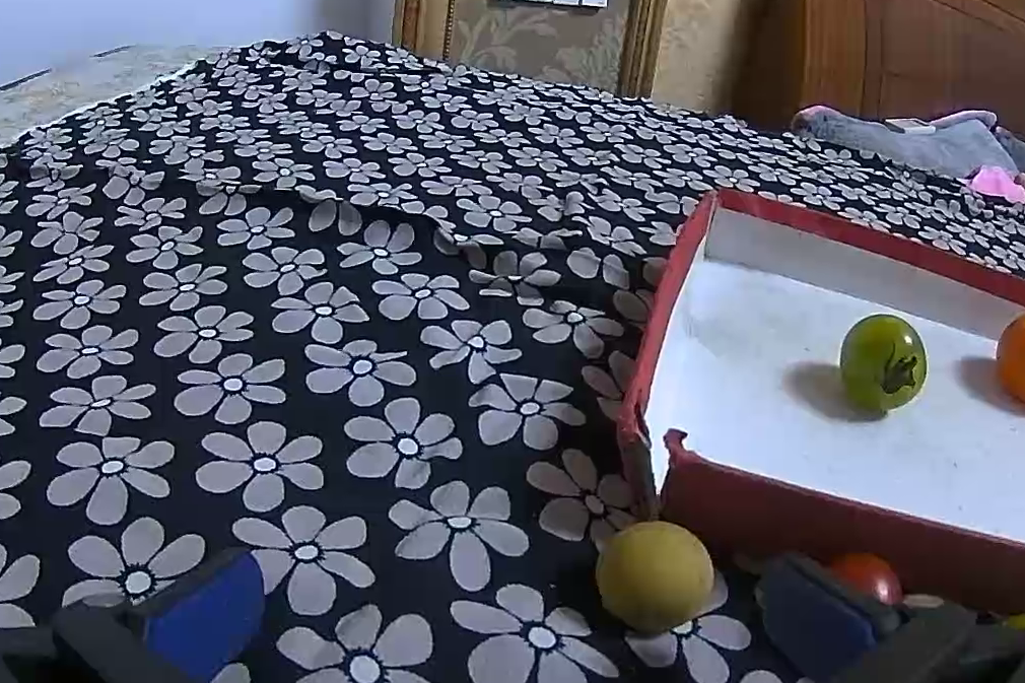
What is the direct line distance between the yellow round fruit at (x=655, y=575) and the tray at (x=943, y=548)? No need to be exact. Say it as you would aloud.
eight centimetres
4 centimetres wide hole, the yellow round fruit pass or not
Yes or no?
yes
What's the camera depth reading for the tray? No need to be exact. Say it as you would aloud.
seventeen centimetres
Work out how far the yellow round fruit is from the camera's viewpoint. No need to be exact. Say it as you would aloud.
sixteen centimetres
